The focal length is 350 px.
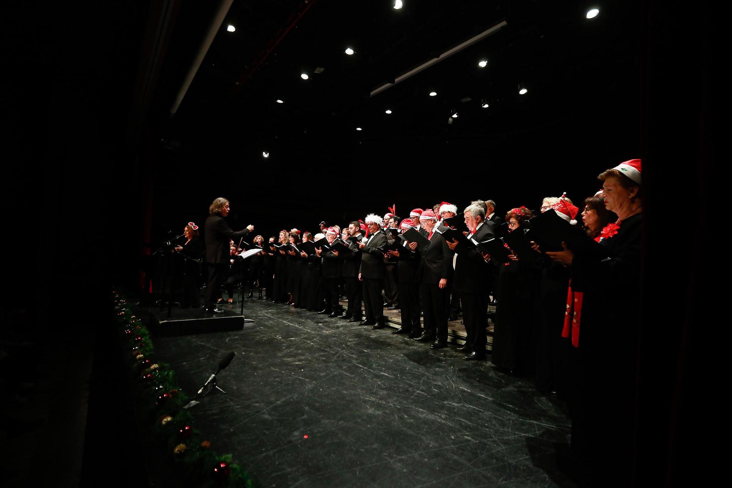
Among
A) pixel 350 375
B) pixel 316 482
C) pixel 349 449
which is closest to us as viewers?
pixel 316 482

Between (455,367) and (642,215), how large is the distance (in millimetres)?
3265

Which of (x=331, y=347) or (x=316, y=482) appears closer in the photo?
(x=316, y=482)

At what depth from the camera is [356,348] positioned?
4.47 meters

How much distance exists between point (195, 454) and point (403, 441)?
1.21m

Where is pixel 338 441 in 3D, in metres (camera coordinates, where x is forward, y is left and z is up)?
(2.20, 0.17, -1.25)

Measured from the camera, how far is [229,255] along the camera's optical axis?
18.8 feet

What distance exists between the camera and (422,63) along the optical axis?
23.2 feet

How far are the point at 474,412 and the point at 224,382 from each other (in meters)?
2.22

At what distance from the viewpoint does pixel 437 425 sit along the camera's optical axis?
2445mm

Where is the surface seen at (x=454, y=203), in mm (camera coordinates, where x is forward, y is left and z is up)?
(11969, -3036, 1401)

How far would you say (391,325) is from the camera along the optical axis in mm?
5980

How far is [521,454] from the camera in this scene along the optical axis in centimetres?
210

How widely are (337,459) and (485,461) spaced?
0.86 m

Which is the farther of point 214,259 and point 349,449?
point 214,259

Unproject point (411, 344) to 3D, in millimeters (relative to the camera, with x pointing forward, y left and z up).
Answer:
(4715, -619, -1363)

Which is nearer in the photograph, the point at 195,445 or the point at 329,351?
the point at 195,445

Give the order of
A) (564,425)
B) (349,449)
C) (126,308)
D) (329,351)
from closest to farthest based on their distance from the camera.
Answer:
1. (349,449)
2. (564,425)
3. (329,351)
4. (126,308)

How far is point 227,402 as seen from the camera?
2781 millimetres

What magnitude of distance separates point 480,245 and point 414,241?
49.8 inches

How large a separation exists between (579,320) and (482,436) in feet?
3.24

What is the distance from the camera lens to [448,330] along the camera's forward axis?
202 inches

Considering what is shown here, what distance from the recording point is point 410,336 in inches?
202
